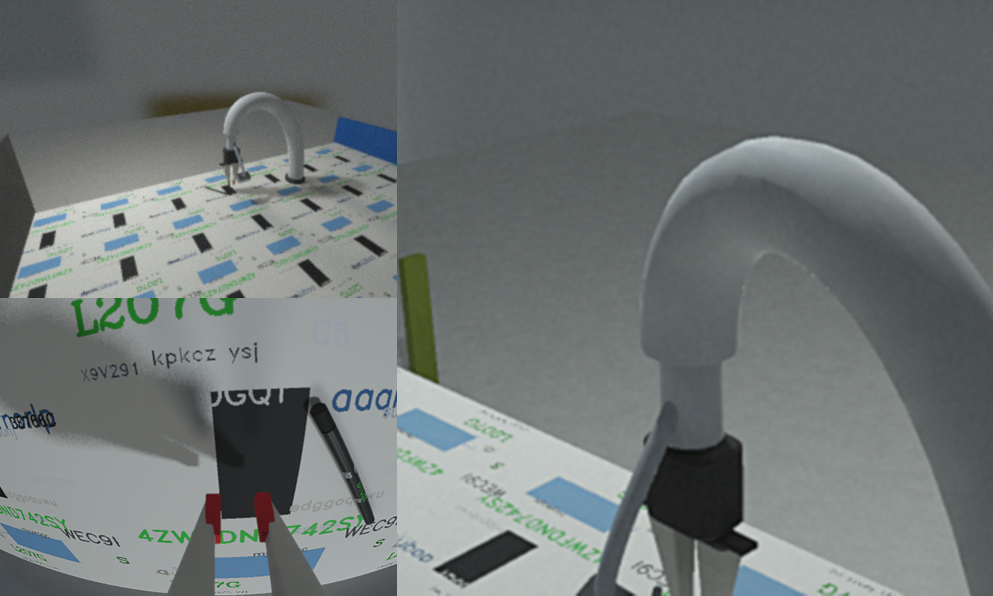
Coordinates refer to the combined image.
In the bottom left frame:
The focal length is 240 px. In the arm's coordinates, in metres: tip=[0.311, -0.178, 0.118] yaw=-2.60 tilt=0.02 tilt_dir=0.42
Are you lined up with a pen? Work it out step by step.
Pen: at (342, 458)
Where the gripper would land: (235, 469)
Gap right in the image ~ 0.054 m
Gap up in the image ~ 0.013 m
Image right, in the arm's axes = (cos(yaw), sin(yaw)) = (cos(-2.60), sin(-2.60)) = (-0.857, -0.516)
Image up, in the arm's axes = (-sin(yaw), cos(yaw)) = (0.516, -0.857)
Move = gap right * image right + gap up * image up = 0.054 * (-0.857, -0.516) + 0.013 * (0.516, -0.857) = (-0.040, -0.039) m
Goal = tip + move = (0.311, -0.178) + (-0.040, -0.039) = (0.271, -0.217) m
Length of the move = sqrt((-0.040)**2 + (-0.039)**2) = 0.056 m
Lined up (within 0.02 m)? 0.056 >= 0.02, so no
